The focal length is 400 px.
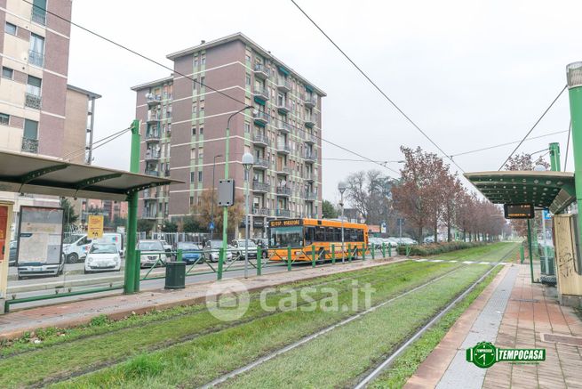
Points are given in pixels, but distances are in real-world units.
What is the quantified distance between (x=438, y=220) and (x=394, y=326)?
35.2 meters

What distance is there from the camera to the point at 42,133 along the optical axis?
3334 centimetres

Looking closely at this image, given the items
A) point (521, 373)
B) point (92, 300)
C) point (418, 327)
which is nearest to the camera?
point (521, 373)

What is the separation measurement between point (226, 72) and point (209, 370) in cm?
5216

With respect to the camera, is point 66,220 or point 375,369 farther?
point 66,220

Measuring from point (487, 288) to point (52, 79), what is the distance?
120ft

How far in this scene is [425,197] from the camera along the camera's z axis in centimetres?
3591

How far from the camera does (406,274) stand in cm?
1738

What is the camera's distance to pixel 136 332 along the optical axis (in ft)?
23.2

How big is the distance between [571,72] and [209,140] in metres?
49.8

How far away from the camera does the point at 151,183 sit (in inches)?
433

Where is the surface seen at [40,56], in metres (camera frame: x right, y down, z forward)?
(-21.04, -11.57, 33.31)

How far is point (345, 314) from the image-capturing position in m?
8.59

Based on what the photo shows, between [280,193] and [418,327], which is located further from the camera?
[280,193]

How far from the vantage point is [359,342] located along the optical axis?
6410mm

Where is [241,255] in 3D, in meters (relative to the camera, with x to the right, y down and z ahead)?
(-2.28, 2.81, 18.19)

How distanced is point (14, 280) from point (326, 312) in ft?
22.2

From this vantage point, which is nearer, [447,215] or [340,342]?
[340,342]

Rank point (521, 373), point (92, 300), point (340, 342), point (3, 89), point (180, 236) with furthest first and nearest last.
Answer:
point (180, 236) > point (3, 89) > point (92, 300) > point (340, 342) > point (521, 373)

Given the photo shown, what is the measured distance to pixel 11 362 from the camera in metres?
5.37

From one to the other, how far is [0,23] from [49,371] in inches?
1396

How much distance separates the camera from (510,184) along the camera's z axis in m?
10.0

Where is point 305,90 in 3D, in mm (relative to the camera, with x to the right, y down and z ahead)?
(2412, -17641, 67312)
